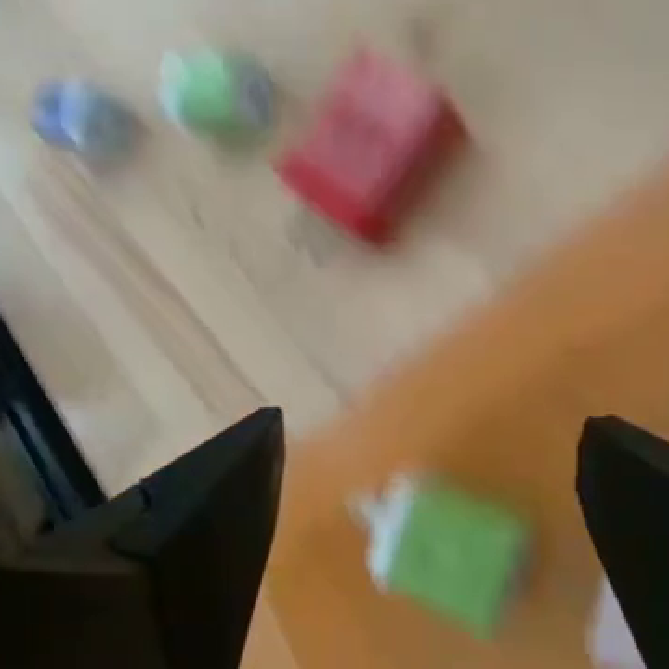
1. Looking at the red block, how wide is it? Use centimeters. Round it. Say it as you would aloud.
four centimetres
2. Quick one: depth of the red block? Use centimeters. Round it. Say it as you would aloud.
twenty centimetres
